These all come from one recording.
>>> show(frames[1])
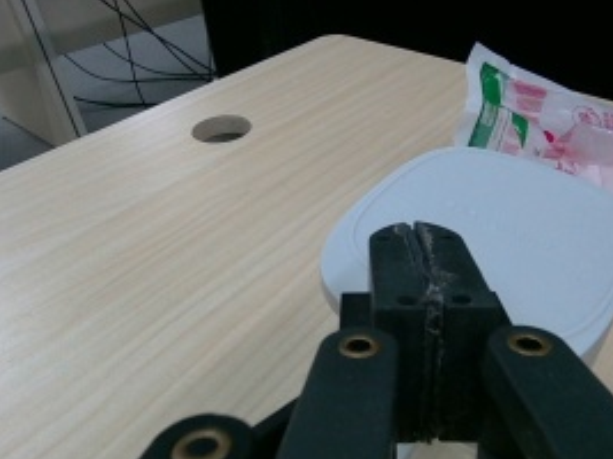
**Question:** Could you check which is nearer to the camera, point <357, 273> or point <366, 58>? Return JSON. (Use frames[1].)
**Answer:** {"result": "point <357, 273>"}

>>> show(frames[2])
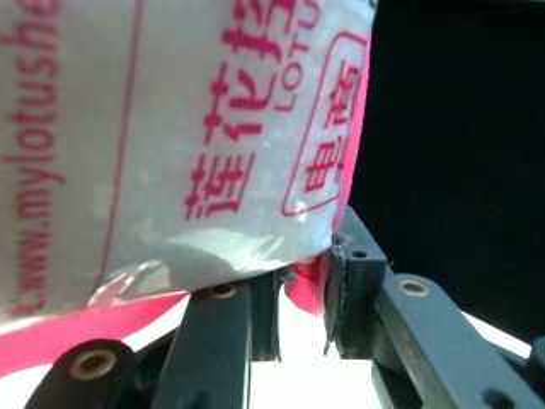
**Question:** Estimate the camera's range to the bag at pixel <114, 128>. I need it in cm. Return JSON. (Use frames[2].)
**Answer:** {"result_cm": 4.3}

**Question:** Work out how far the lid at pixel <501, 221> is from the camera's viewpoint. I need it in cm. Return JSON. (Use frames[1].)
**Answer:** {"result_cm": 13.2}

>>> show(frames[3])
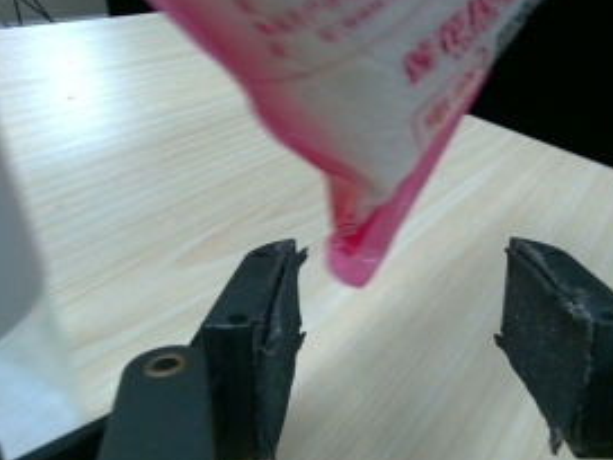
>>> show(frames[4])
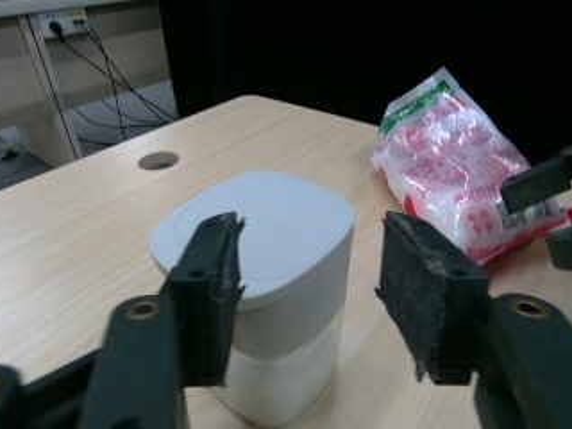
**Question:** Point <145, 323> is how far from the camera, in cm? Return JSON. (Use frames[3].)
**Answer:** {"result_cm": 18.5}

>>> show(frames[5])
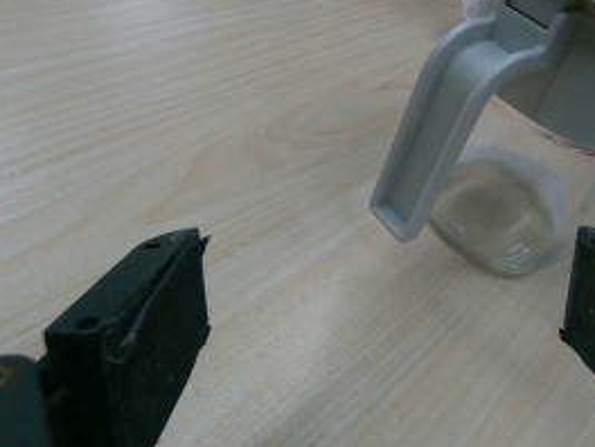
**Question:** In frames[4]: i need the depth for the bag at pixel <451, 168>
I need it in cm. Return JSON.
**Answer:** {"result_cm": 33.0}

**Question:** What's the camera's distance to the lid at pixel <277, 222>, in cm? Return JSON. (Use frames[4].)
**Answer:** {"result_cm": 17.5}

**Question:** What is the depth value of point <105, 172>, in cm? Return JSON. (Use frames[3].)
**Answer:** {"result_cm": 26.7}

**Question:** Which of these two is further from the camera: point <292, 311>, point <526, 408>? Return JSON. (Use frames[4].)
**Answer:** {"result": "point <292, 311>"}

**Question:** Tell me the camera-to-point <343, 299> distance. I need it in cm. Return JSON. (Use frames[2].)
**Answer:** {"result_cm": 7.7}

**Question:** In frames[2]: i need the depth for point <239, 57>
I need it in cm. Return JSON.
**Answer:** {"result_cm": 4.6}

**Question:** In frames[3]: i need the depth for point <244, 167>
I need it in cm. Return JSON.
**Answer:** {"result_cm": 28.4}

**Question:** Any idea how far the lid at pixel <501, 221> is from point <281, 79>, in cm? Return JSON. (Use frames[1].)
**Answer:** {"result_cm": 41.7}

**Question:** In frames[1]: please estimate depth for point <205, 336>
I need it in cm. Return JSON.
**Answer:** {"result_cm": 25.9}

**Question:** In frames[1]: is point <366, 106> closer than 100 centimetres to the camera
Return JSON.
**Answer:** {"result": true}

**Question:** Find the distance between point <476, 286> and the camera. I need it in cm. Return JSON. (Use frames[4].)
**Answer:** {"result_cm": 7.2}

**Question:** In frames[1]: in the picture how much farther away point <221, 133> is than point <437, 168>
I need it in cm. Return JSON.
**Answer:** {"result_cm": 26.8}

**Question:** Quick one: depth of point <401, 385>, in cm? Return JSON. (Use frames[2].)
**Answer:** {"result_cm": 6.9}

